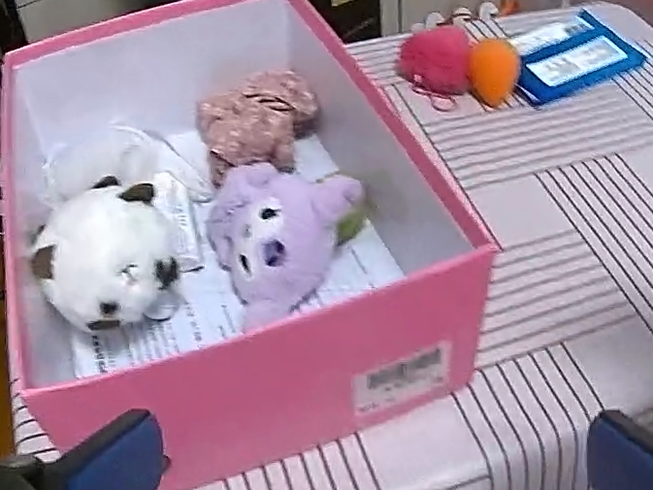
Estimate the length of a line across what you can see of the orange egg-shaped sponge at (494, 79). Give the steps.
Actual size ≈ 5.4 cm
Edges: (494, 39), (494, 107)
Apparent size = 107 − 39 = 68 px
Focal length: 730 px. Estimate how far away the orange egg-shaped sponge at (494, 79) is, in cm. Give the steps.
Distance = focal length × actual size / apparent size = 730 × 5.4 / 68 = 58.0 cm
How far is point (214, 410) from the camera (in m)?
0.302
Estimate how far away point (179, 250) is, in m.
0.428
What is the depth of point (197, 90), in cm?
51.7
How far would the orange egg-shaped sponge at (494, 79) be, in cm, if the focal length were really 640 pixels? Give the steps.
Distance = focal length × actual size / apparent size = 640 × 5.4 / 68 = 50.8 cm
